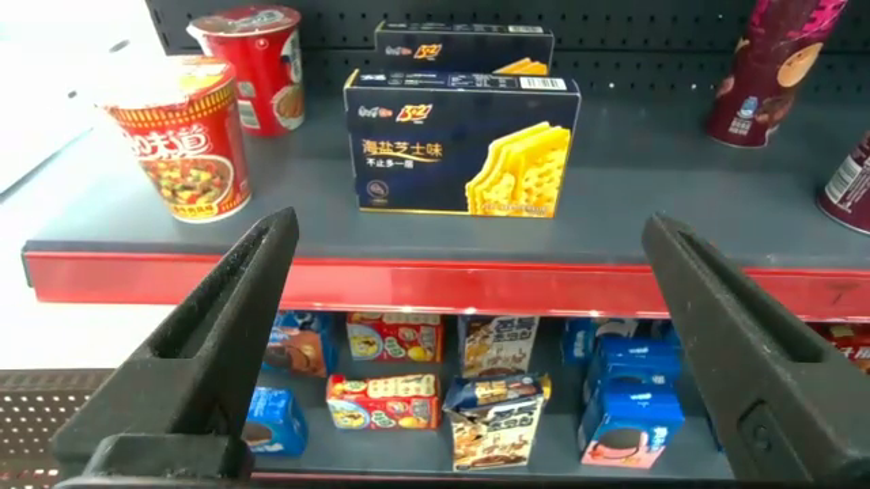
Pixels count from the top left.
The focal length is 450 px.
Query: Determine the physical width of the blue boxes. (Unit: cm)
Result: about 10.1 cm
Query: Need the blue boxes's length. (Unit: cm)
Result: about 15.3 cm
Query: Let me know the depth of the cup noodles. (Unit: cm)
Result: about 28.9 cm
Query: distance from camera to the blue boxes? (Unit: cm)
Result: about 30.7 cm
